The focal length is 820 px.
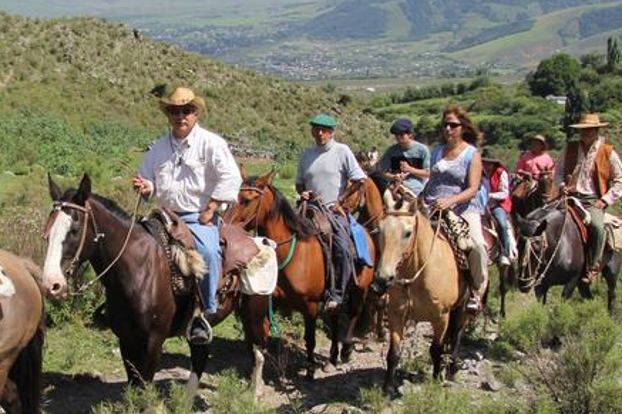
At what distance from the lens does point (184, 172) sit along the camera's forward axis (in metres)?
7.70

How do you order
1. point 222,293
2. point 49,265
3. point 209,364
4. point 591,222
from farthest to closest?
point 591,222 > point 209,364 > point 222,293 > point 49,265

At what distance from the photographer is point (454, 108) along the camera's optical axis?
9993 mm

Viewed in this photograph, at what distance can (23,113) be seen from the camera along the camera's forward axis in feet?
103

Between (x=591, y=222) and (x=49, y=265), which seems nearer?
(x=49, y=265)

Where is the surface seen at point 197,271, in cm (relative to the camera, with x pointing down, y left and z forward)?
(59, 106, 745)

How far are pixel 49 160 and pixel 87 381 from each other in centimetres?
1446

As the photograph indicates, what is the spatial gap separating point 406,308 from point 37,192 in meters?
7.23

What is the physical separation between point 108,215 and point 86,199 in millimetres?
272

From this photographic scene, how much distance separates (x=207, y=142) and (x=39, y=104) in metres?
28.3

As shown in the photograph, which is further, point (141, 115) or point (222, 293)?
point (141, 115)

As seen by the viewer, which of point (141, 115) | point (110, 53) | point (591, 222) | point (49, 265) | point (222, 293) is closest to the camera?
point (49, 265)

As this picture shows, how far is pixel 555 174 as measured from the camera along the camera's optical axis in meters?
13.0

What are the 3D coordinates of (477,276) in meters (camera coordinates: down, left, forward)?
(0.83, -1.90, 9.97)

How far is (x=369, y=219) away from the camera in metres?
10.3

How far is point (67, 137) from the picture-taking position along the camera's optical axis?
27906 mm

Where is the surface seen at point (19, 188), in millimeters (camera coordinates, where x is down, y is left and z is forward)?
(-344, 5286, 14226)

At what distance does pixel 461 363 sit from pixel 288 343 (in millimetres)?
2189

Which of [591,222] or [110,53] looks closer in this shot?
[591,222]

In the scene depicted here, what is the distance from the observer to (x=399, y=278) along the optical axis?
889 cm

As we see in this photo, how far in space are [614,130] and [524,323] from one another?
55891mm

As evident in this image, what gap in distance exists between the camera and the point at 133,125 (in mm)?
33898

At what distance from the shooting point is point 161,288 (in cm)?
730
